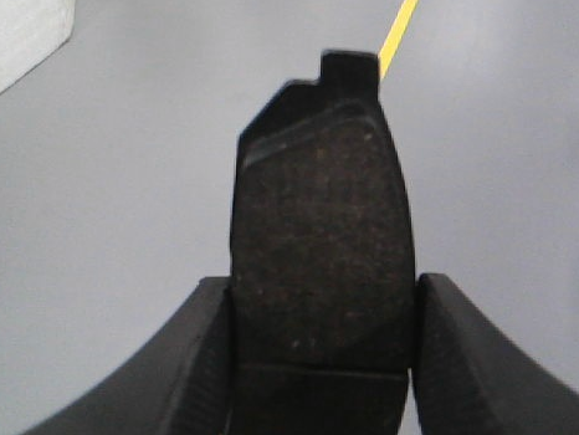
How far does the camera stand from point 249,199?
12.5 cm

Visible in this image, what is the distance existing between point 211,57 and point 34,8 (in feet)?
2.054

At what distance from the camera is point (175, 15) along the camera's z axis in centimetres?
253.2

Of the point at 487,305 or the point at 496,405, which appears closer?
the point at 496,405

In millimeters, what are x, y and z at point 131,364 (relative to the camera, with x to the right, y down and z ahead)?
(-24, 22, 97)

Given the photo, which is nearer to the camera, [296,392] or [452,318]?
[452,318]

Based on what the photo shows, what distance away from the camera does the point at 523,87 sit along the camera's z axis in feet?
6.894

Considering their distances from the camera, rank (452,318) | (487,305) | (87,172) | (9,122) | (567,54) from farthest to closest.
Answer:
(567,54), (9,122), (87,172), (487,305), (452,318)

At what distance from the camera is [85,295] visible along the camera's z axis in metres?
1.448

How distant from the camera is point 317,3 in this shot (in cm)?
261.5

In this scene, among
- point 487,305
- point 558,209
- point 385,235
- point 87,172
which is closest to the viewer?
point 385,235

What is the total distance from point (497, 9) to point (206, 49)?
127.7cm

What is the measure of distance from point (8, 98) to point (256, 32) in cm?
92.9

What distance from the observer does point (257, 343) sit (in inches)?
5.01

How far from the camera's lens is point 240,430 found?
134 mm

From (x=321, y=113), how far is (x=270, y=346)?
0.048 metres

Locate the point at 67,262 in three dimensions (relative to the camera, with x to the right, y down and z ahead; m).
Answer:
(-0.528, 0.106, 1.522)

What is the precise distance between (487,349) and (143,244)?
1.523 metres

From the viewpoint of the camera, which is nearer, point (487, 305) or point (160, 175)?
point (487, 305)

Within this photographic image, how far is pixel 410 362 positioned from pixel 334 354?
1.6 cm

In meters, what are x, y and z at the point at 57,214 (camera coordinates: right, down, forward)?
(-0.601, -0.011, 1.648)

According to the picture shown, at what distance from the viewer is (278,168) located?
0.124m

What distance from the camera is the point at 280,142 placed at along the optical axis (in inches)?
4.89
